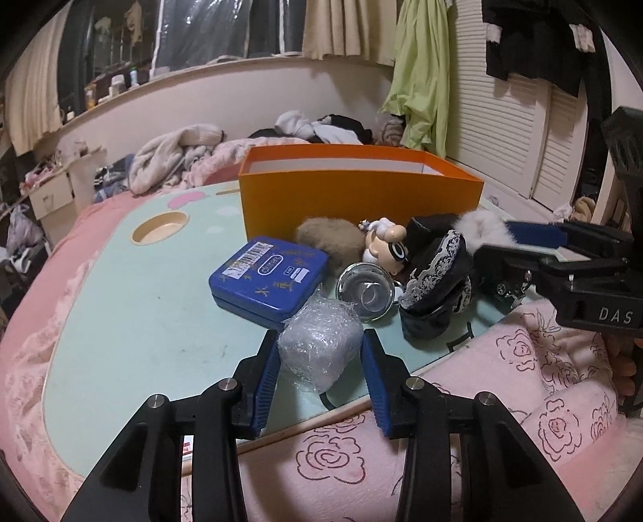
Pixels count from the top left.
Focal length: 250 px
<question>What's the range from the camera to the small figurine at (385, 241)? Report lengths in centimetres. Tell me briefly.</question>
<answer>From the viewpoint of this photo, the small figurine at (385, 241) is 16.8 centimetres away.</answer>
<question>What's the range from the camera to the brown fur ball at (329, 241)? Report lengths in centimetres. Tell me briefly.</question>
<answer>From the viewpoint of this photo, the brown fur ball at (329, 241) is 16.8 centimetres away.</answer>
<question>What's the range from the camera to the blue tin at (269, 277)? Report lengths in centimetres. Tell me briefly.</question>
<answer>From the viewpoint of this photo, the blue tin at (269, 277) is 14.9 centimetres away.</answer>
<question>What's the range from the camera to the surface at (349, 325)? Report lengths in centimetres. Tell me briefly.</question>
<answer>From the viewpoint of this photo, the surface at (349, 325) is 11.2 centimetres away.</answer>
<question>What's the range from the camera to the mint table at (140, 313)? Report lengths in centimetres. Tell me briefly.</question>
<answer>From the viewpoint of this photo, the mint table at (140, 313) is 14.5 centimetres away.</answer>
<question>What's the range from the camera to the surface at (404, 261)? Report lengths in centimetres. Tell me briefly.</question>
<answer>From the viewpoint of this photo, the surface at (404, 261) is 17.1 centimetres away.</answer>
